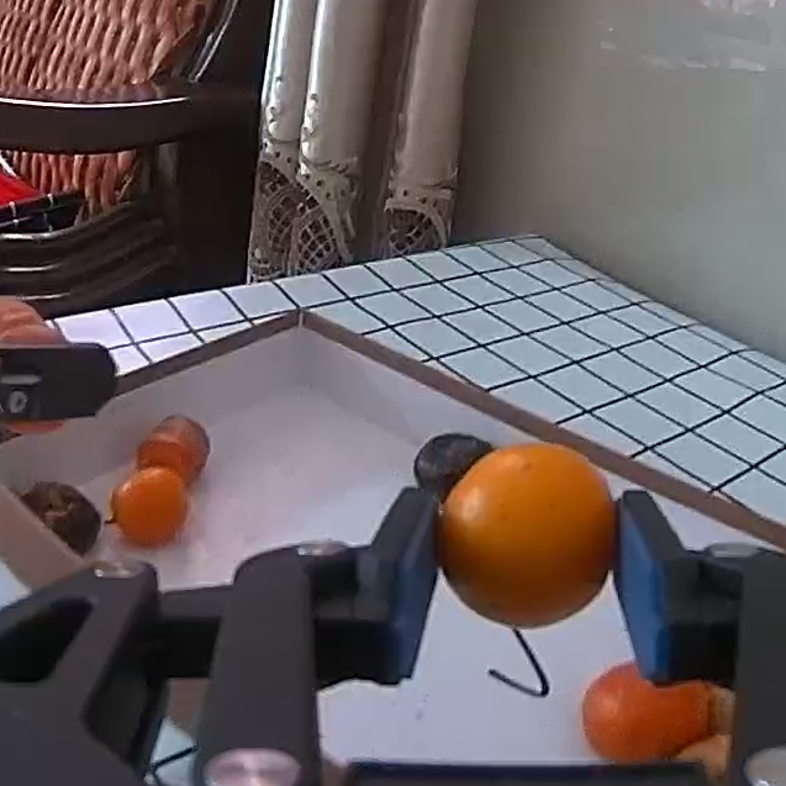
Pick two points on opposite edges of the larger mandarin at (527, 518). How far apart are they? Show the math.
Physical size ≈ 2.8 cm
Opposite edges: (527, 446), (527, 627)
Size in the image = 627 − 446 = 181 px
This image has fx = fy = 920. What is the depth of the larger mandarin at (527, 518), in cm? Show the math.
Depth = focal length × physical size / size in the image = 920 × 2.8 / 181 = 14.2 cm
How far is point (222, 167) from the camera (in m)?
0.903
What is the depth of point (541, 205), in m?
0.830
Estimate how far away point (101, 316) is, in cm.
53.7
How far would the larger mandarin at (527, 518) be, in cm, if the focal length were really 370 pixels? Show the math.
Depth = focal length × physical size / size in the image = 370 × 2.8 / 181 = 5.7 cm
